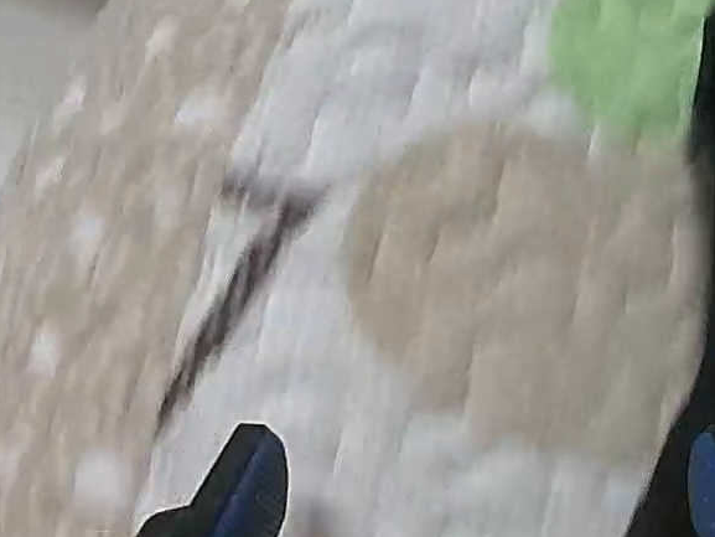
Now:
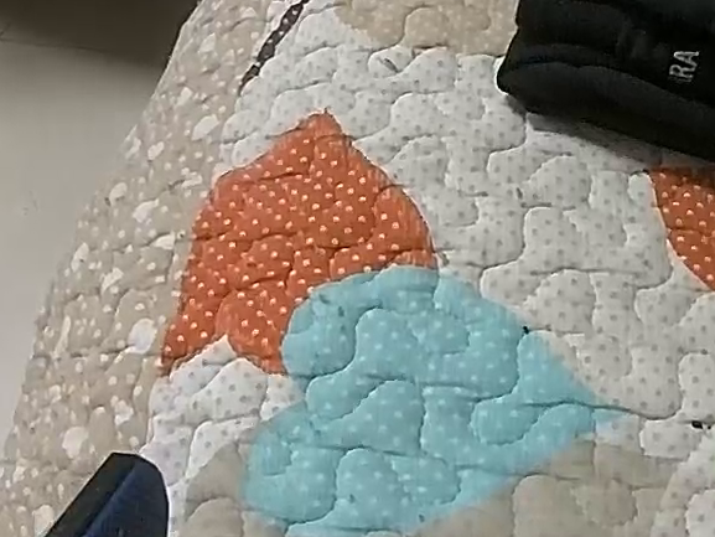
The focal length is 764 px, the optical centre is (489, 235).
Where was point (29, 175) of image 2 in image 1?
out of view
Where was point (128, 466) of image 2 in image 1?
on the gripper
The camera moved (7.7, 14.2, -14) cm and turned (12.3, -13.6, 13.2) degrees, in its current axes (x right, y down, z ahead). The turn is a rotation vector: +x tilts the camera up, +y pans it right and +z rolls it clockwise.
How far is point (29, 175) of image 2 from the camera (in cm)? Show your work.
Match in image 1: out of view, so can't triangulate
Depth by eye: about 69.3 cm
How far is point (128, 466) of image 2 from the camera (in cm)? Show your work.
Match in image 1: it moves with the camera, so can't triangulate
Depth by eye: about 9.5 cm
